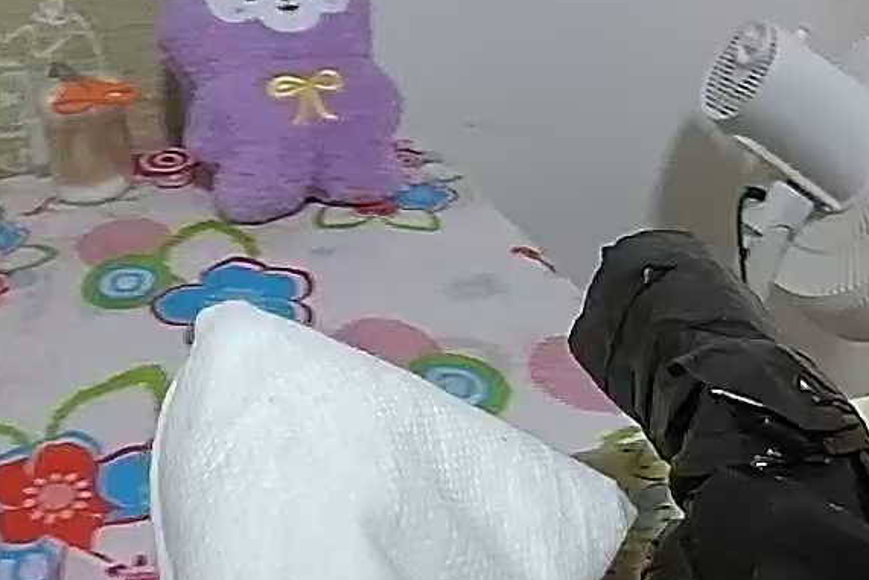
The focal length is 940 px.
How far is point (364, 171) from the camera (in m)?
0.558
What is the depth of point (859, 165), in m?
0.646
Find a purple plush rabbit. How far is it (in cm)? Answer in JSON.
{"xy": [264, 23], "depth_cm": 52.9}
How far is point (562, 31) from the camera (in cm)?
71.5
